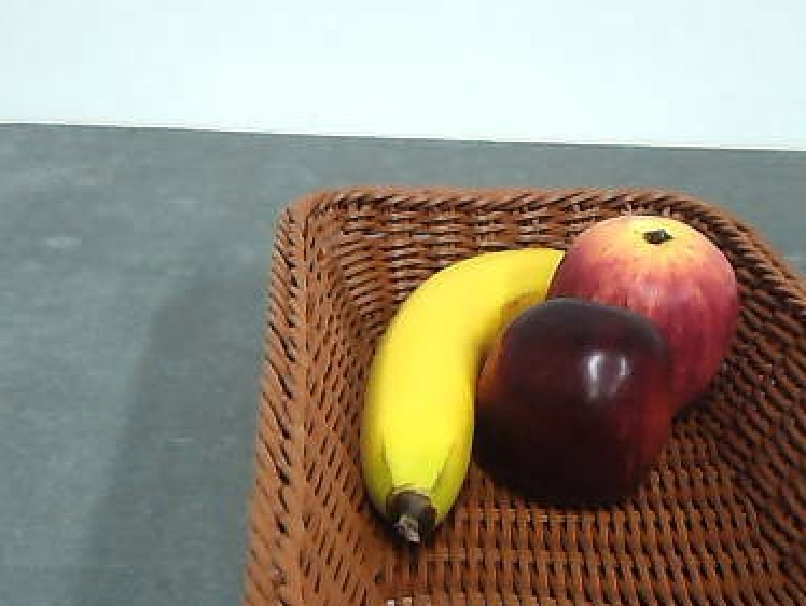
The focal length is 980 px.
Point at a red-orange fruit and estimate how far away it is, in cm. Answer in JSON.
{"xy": [656, 281], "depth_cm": 34.2}
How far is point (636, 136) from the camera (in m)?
0.736
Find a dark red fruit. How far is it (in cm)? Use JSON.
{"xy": [576, 400], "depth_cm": 30.8}
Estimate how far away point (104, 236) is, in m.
0.551
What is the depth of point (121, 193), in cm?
61.1
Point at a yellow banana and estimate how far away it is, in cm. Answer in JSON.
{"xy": [438, 374], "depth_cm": 32.9}
